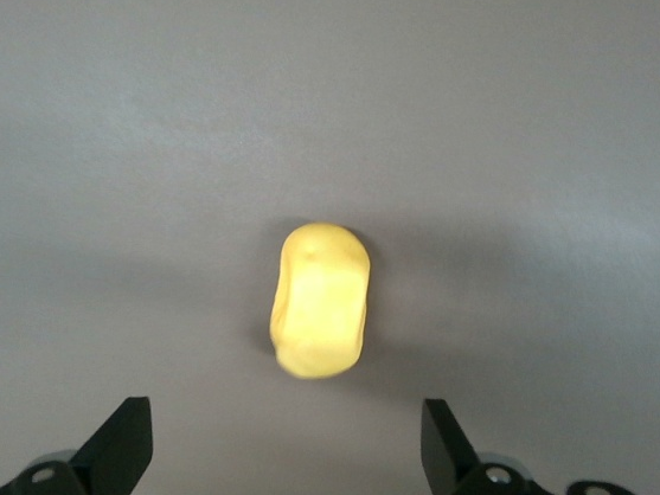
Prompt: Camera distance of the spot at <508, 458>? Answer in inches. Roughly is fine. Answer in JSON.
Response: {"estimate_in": 11}

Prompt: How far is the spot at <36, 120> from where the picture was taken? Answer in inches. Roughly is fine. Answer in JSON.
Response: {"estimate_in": 11}

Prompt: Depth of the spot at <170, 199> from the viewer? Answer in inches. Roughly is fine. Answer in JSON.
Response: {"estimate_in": 11}

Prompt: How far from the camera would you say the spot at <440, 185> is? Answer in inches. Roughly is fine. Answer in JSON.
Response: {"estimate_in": 11}

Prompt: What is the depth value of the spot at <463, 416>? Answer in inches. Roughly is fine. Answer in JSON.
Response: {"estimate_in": 11}

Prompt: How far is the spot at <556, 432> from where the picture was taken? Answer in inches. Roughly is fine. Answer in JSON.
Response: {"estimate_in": 11}

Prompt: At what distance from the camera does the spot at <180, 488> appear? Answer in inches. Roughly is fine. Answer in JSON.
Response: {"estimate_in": 12}

